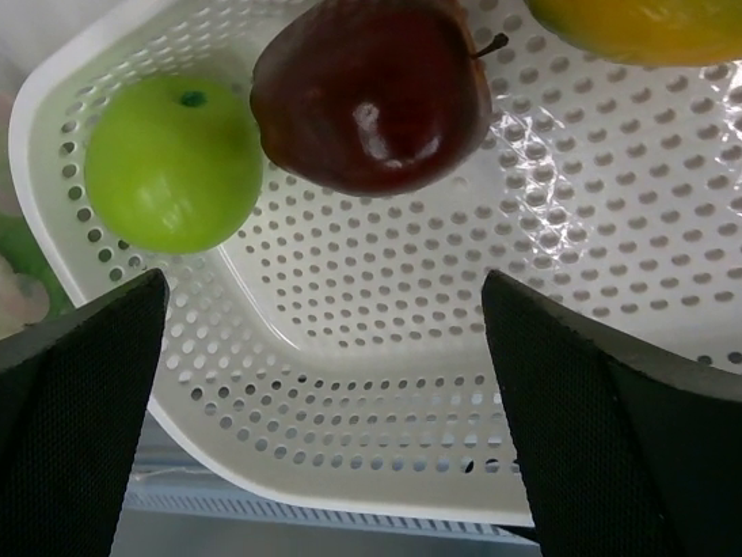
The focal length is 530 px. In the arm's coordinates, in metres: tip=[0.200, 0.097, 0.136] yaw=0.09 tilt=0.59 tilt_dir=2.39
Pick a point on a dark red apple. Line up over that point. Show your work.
Dark red apple: at (373, 82)
Where the gripper would land: (426, 167)
Gap right in the image ≈ -0.003 m
Gap up in the image ≈ 0.049 m
Image right, in the arm's axes = (cos(yaw), sin(yaw)) = (cos(0.09), sin(0.09)) = (0.996, 0.090)
Image up, in the arm's axes = (-sin(yaw), cos(yaw)) = (-0.090, 0.996)
Move = gap right × image right + gap up × image up = -0.003 × (0.996, 0.090) + 0.049 × (-0.090, 0.996) = (-0.007, 0.049) m
Target = tip + move = (0.200, 0.097) + (-0.007, 0.049) = (0.193, 0.146) m
Distance to move = √((-0.007)² + 0.049²) = 0.049 m
Lined up before the move (within 0.02 m)? 0.049 ≥ 0.02, so no
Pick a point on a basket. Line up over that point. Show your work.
Basket: at (360, 313)
Where the gripper would land: (426, 167)
Gap right in the image ≈ -0.033 m
Gap up in the image ≈ -0.093 m
Image right, in the arm's axes = (cos(yaw), sin(yaw)) = (cos(0.09), sin(0.09)) = (0.996, 0.090)
Image up, in the arm's axes = (-sin(yaw), cos(yaw)) = (-0.090, 0.996)
Move = gap right × image right + gap up × image up = -0.033 × (0.996, 0.090) + (-0.093) × (-0.090, 0.996) = (-0.024, -0.096) m
Target = tip + move = (0.200, 0.097) + (-0.024, -0.096) = (0.176, 0.001) m
Distance to move = √((-0.024)² + (-0.096)²) = 0.099 m
Lined up before the move (within 0.02 m)? 0.099 ≥ 0.02, so no
